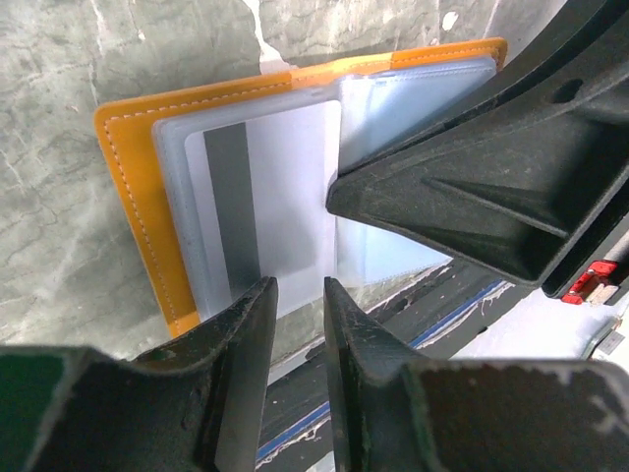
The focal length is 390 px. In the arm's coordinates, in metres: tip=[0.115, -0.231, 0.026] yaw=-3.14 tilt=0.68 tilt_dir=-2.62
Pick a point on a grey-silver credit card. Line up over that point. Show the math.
Grey-silver credit card: at (279, 197)
Where the gripper would land: (300, 271)
Offset right in the image ≈ -0.008 m
Offset up in the image ≈ 0.036 m
Image right, in the arm's axes = (cos(yaw), sin(yaw)) = (cos(-3.14), sin(-3.14)) = (-1.000, -0.002)
Image up, in the arm's axes = (-sin(yaw), cos(yaw)) = (0.002, -1.000)
Move = offset right × image right + offset up × image up = -0.008 × (-1.000, -0.002) + 0.036 × (0.002, -1.000) = (0.008, -0.036) m
Goal = tip + move = (0.115, -0.231) + (0.008, -0.036) = (0.123, -0.267) m
Length of the move = √(0.008² + (-0.036)²) = 0.037 m
Lined up already (within 0.02 m)? 0.037 ≥ 0.02, so no
